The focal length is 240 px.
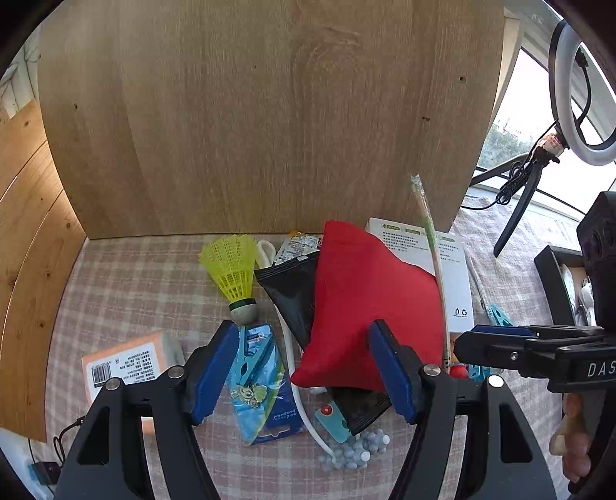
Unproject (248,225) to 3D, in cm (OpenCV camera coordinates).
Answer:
(-6.5, -4.0, 26.8)

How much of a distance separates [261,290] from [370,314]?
0.462 feet

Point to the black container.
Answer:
(554, 285)

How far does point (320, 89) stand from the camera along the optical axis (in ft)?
0.530

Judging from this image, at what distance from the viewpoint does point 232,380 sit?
0.604 feet

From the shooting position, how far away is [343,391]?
5.61 inches

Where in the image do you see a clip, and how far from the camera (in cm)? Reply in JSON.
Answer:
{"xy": [244, 370], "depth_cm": 18.2}

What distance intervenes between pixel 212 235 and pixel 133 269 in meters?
0.118

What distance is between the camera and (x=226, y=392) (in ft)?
0.603

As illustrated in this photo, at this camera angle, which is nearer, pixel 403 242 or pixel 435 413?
pixel 435 413

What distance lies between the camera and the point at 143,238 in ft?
0.886

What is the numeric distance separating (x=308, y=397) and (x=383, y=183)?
0.726 feet

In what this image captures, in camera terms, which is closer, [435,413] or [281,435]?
[435,413]

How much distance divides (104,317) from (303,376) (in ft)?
0.866

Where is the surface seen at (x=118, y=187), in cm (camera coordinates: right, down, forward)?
(-23.0, -9.0, 21.4)

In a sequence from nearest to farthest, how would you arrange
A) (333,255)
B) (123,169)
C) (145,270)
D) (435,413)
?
(435,413) < (333,255) < (123,169) < (145,270)

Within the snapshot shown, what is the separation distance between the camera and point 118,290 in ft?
0.751

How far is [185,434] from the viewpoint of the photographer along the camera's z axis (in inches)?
1.77

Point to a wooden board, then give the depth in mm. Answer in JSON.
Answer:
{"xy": [250, 115], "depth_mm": 178}

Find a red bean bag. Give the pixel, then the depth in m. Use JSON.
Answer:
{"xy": [366, 300], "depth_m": 0.129}

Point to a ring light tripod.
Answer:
(531, 185)

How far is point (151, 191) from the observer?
0.225m

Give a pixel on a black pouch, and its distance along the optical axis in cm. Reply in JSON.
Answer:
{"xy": [293, 292], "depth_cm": 18.3}
